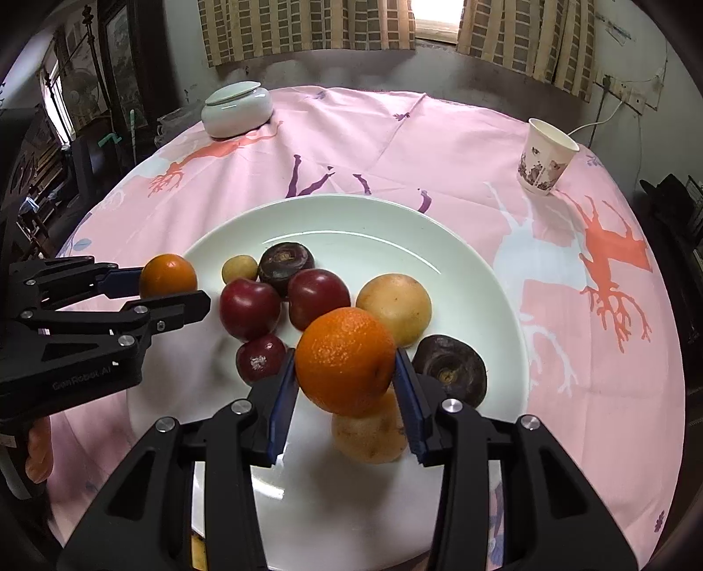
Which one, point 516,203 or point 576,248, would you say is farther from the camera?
point 516,203

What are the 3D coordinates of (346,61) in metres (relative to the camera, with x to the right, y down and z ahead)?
(-0.008, -0.876, 0.779)

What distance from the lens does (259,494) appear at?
4.56 inches

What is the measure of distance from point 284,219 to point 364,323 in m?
0.14

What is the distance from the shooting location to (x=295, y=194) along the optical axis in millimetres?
270

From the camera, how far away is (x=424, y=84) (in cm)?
75.5

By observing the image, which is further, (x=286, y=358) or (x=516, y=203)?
(x=516, y=203)

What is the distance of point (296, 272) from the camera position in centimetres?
17.7

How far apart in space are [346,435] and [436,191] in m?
0.25

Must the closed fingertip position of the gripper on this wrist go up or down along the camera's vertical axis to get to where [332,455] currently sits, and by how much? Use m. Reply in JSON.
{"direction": "down", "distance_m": 0.058}

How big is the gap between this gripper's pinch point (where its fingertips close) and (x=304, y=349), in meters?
0.03

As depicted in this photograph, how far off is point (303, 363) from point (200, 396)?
10.4 cm

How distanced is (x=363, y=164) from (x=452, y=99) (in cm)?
80.0

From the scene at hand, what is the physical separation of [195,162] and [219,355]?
0.35 metres

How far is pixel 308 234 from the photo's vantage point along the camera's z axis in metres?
0.21

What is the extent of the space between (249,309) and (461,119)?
0.47 meters

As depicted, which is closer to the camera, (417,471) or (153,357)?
(417,471)

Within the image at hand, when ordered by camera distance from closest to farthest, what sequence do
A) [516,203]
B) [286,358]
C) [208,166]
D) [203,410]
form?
[286,358], [203,410], [516,203], [208,166]

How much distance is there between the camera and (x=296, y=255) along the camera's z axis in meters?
0.19

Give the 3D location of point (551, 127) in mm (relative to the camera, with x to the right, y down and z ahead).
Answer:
(263, -206, 227)

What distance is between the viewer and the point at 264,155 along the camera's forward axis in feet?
1.10

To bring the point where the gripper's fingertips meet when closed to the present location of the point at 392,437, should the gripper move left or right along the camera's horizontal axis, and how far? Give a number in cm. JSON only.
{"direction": "right", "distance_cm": 1.9}

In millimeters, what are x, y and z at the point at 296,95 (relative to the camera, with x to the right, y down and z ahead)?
(-120, -446, 504)

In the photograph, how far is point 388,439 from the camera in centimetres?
10.9

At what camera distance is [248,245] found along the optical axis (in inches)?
8.15

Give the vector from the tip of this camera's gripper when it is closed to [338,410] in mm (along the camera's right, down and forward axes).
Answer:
(-5, 15, -24)

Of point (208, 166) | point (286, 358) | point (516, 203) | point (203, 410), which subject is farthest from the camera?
point (208, 166)
